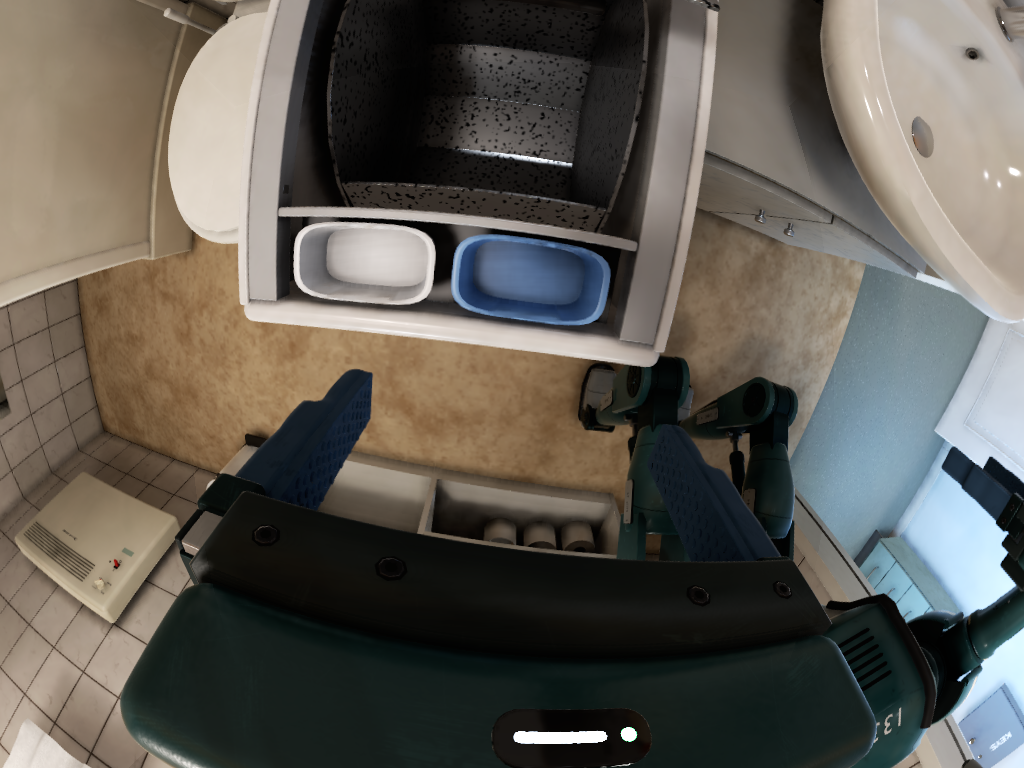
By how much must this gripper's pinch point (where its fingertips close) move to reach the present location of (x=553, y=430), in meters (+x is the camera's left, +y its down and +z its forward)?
(-0.127, 0.130, 1.113)

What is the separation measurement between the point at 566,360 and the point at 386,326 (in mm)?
884

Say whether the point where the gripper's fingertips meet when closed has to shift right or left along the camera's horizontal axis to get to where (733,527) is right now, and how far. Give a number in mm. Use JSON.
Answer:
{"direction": "right", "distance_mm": 59}

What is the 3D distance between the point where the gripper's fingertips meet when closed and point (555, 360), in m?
1.030

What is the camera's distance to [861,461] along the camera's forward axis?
4.456 feet

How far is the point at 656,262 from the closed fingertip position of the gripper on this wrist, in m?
0.223

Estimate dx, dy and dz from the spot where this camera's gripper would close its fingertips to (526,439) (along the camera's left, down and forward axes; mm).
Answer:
(-43, 160, 1126)

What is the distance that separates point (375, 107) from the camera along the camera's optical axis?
435 mm

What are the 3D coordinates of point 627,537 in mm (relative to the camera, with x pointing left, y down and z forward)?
(-199, 265, 656)

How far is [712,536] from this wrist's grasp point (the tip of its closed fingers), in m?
0.080

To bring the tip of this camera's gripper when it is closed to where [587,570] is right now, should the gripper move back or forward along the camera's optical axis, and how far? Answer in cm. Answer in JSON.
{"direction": "back", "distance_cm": 9.0}

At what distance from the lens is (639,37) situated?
0.302 metres

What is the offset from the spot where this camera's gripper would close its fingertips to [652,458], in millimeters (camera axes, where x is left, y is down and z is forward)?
(-53, 15, 2)

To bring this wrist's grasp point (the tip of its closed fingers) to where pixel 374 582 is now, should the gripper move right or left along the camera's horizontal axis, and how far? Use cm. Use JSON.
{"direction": "left", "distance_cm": 2.2}

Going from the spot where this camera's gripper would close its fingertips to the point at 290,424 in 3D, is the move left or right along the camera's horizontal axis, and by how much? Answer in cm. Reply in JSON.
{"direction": "left", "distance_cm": 6.3}

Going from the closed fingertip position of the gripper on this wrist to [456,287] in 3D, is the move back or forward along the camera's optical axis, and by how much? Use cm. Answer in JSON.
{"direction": "forward", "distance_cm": 16.5}

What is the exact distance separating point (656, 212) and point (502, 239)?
0.409 ft

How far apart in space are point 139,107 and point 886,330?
8.314 feet

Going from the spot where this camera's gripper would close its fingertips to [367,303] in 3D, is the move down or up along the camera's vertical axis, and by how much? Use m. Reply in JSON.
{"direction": "up", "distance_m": 0.084}

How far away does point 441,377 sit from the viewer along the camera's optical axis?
1192mm
